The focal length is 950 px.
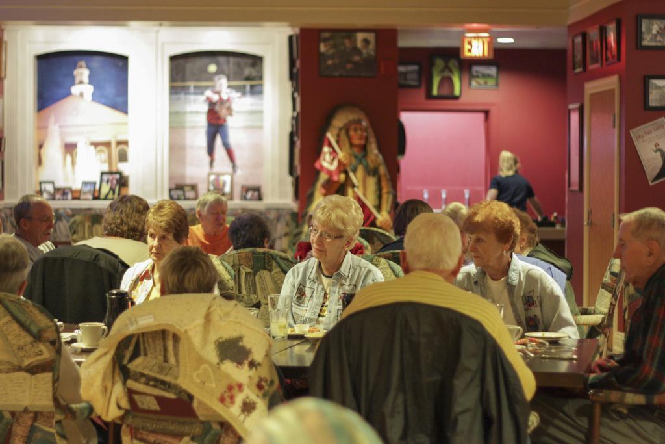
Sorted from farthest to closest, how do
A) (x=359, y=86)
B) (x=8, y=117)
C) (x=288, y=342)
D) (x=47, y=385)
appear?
(x=8, y=117)
(x=359, y=86)
(x=288, y=342)
(x=47, y=385)

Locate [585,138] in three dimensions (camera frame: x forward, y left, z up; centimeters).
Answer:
(900, -241, 80)

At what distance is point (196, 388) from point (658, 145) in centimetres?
620

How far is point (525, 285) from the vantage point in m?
3.86

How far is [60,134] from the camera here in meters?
11.5

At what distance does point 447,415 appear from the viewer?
2.58 meters

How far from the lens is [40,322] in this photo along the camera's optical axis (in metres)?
2.96

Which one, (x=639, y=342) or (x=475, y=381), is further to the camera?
(x=639, y=342)

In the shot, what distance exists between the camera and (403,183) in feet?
49.5

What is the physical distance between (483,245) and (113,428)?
1.64 metres

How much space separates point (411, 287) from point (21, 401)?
1319mm

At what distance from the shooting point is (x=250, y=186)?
1141cm

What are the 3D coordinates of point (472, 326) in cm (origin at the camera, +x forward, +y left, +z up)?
(256, -38, -28)

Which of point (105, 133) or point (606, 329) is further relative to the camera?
point (105, 133)

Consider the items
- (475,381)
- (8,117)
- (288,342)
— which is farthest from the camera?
(8,117)

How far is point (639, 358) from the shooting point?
3.32 metres

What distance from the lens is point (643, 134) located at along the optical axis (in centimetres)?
797

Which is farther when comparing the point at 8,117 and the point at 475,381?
the point at 8,117

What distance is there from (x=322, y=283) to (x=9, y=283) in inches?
55.4

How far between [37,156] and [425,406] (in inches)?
382

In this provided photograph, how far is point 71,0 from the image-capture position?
29.3ft

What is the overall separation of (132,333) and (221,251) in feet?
13.9

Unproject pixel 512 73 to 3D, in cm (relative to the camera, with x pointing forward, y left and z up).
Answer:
(1395, -265, 220)
